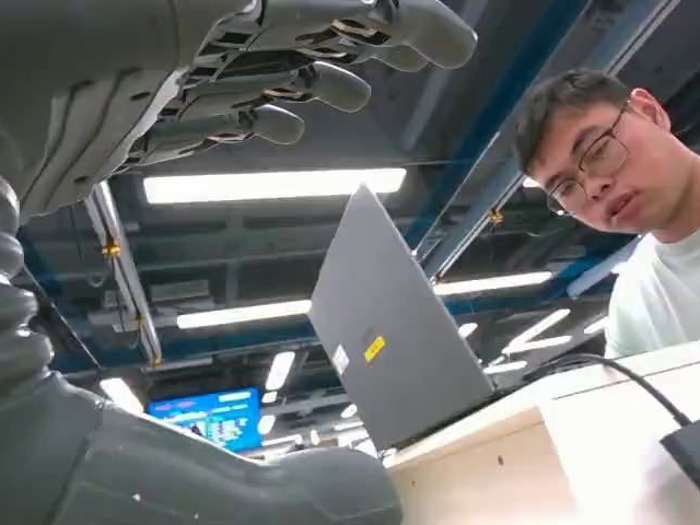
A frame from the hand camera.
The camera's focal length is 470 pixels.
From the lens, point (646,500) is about 294 millimeters away.
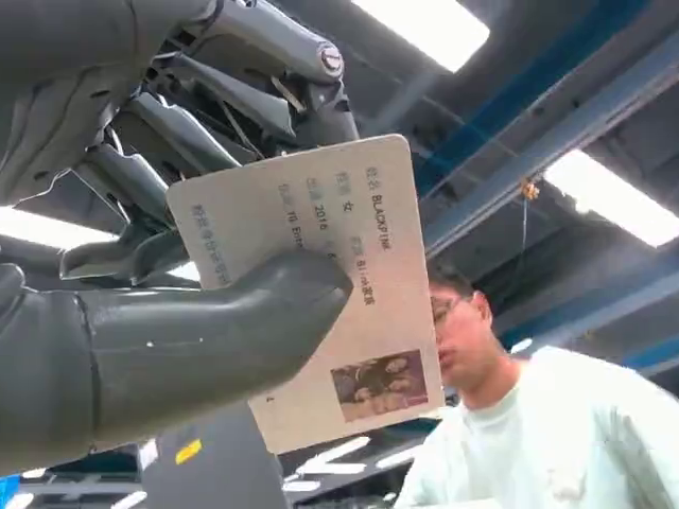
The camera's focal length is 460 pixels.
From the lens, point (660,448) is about 592 millimeters away.
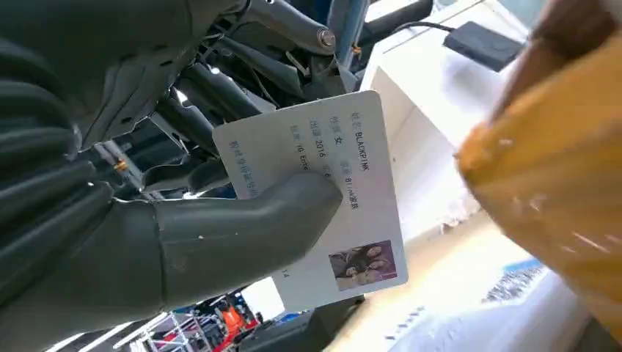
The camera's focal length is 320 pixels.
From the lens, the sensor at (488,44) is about 321 millimeters away.
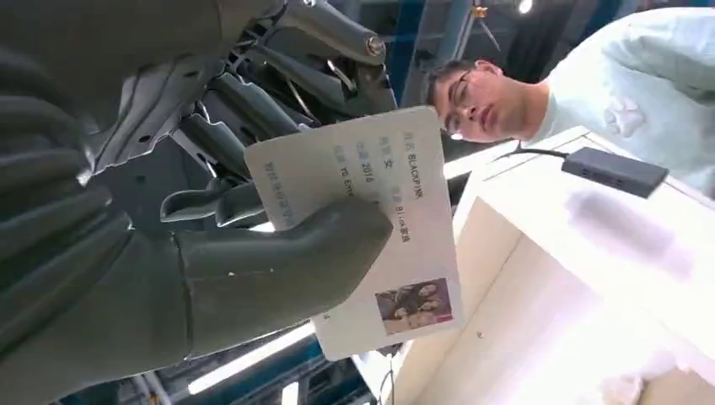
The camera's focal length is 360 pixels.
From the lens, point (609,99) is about 622 millimeters away.
